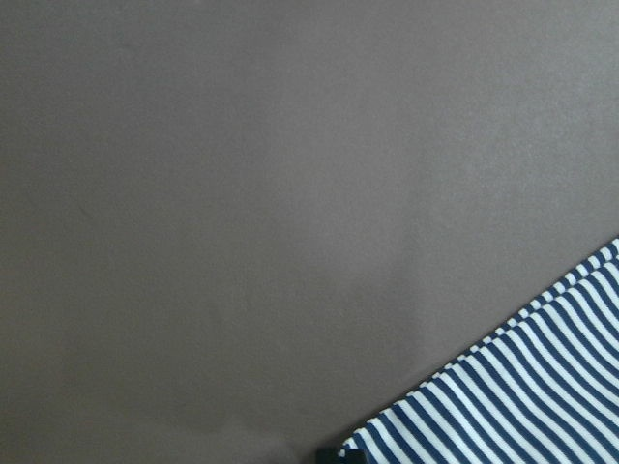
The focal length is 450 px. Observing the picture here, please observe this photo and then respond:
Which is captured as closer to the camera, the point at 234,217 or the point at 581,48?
the point at 234,217

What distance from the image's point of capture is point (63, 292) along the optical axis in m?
0.165

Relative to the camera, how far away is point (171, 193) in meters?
0.172

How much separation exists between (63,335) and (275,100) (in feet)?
0.391

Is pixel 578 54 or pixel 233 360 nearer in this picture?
pixel 233 360

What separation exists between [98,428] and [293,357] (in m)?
0.074

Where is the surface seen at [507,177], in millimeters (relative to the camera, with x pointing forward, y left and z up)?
(185, -81, 24)

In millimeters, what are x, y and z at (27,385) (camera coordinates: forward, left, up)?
(160, 101, -54)

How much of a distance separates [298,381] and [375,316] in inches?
1.51

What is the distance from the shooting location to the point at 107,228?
168mm

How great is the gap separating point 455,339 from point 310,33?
13.6cm

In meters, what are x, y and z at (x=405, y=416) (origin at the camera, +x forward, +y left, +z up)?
(0.170, -0.036, -0.069)

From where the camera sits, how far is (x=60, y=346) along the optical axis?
16.3 cm

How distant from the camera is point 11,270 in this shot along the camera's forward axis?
164 millimetres

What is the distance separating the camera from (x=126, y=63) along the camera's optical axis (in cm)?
17.5

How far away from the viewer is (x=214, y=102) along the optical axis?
6.96 inches

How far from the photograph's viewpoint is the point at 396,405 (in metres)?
0.171

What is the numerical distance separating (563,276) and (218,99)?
0.156 m

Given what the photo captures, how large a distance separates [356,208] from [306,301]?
0.041 meters

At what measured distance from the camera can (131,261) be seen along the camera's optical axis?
0.551ft

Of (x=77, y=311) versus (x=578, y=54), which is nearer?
(x=77, y=311)
